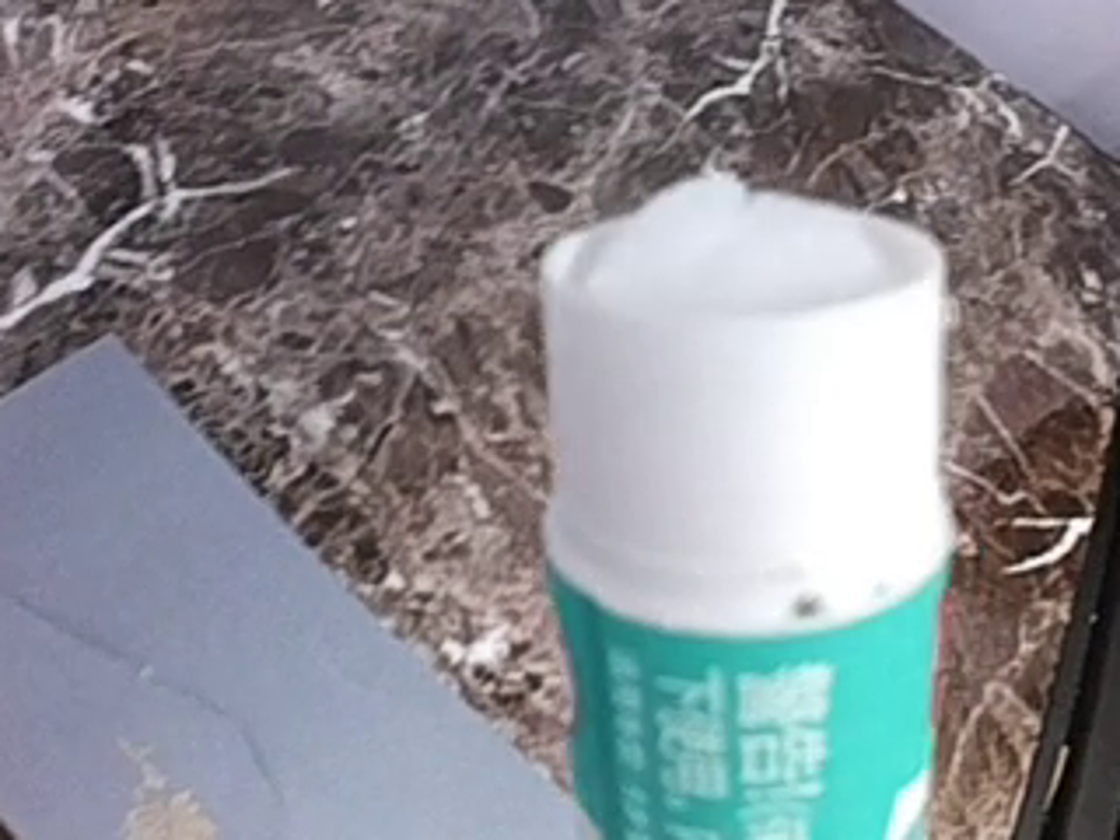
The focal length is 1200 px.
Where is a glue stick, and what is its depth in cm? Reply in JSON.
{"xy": [743, 337], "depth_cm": 5.4}
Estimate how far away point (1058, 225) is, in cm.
57.6
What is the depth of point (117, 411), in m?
0.295
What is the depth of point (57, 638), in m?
0.248
